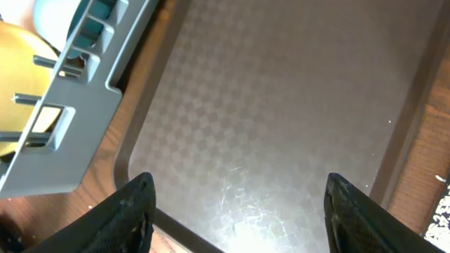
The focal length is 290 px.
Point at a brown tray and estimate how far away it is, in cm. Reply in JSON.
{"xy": [315, 17], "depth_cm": 31.0}
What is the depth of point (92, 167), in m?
0.41
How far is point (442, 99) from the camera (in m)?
0.25
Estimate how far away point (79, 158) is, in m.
0.40
